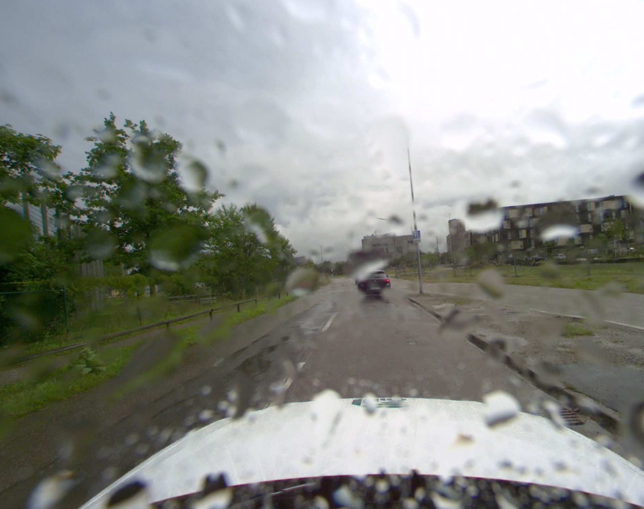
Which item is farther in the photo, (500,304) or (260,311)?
(260,311)

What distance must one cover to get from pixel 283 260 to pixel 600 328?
40991mm

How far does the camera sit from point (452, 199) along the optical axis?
17.2 meters

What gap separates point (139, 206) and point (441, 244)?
14.8m

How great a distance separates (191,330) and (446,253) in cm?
1286

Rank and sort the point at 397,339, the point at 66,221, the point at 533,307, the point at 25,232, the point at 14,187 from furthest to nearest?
the point at 66,221
the point at 25,232
the point at 14,187
the point at 533,307
the point at 397,339

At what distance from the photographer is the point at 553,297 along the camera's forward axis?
379 inches

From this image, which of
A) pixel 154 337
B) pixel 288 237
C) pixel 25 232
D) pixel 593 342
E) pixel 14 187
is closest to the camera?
pixel 593 342

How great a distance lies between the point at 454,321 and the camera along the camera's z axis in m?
8.22

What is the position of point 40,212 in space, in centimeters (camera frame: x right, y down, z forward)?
(-1214, -175, 1708)

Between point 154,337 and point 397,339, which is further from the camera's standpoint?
point 154,337

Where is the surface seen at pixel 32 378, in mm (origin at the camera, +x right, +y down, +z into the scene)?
(-4783, 2074, 6399)

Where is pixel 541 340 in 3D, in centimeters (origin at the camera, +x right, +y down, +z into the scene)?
(394, 151, 540)

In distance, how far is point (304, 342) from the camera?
23.5 ft

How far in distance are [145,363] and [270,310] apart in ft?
28.9

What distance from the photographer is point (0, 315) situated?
36.1 ft

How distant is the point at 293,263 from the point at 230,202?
1341 cm

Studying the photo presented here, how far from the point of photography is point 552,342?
5173 millimetres

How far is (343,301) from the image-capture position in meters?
15.7

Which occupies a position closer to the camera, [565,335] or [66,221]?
[565,335]

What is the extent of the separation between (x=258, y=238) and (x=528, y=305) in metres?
29.9

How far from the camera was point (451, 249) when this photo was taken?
17386 millimetres

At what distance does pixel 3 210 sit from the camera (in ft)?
35.9
